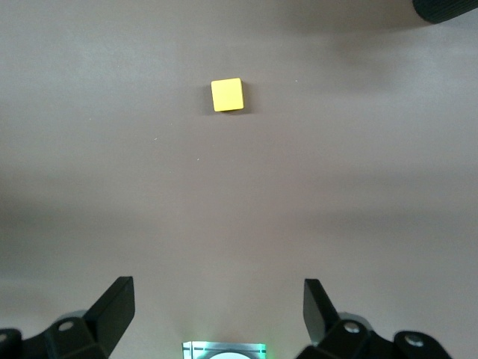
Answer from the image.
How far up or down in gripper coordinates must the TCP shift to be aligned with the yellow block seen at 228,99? 15.8 centimetres up
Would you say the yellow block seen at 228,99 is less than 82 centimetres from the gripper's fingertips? Yes
